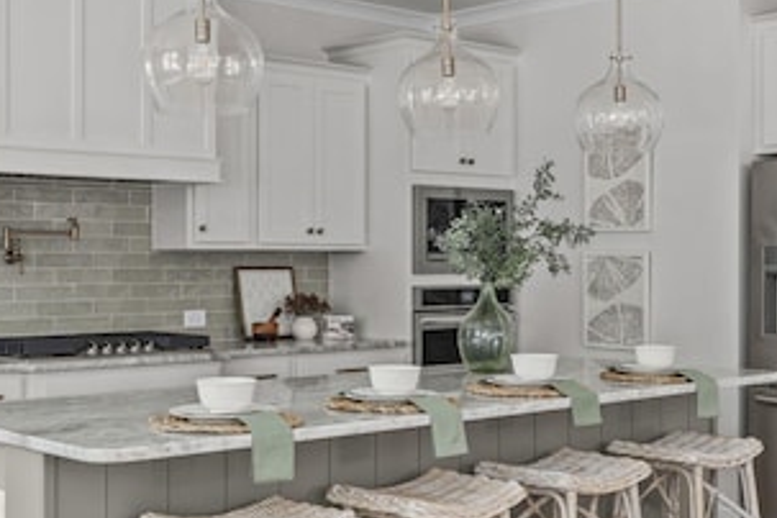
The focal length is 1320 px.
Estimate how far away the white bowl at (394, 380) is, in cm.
363.5
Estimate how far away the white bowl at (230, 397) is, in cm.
313.3
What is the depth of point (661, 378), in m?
4.328
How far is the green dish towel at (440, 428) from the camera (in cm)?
343.6
